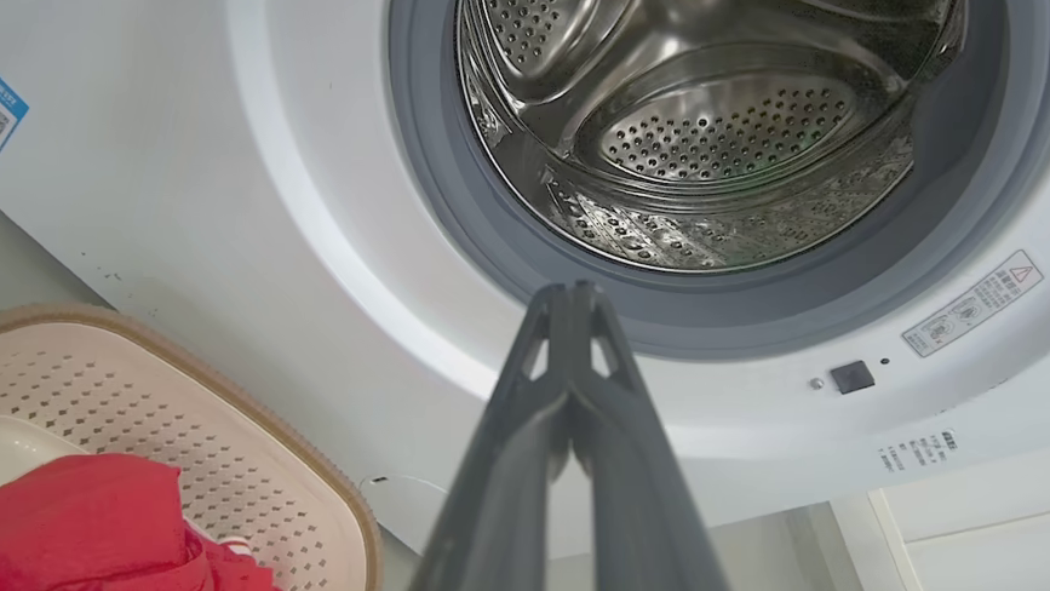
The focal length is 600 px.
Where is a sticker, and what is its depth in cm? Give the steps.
Pixel: (1008, 283)
Opposite edges: (914, 349), (1033, 263)
Size in the image = √((1033 − 914)² + (349 − 263)²) = 147 px
Physical size ≈ 8.1 cm
Distance = focal length × physical size / size in the image = 600 × 8.1 / 147 = 33.1 cm
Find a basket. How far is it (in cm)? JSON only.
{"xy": [45, 383], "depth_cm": 37.7}
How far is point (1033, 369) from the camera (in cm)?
34.1
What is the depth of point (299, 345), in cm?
44.2
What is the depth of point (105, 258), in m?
0.43
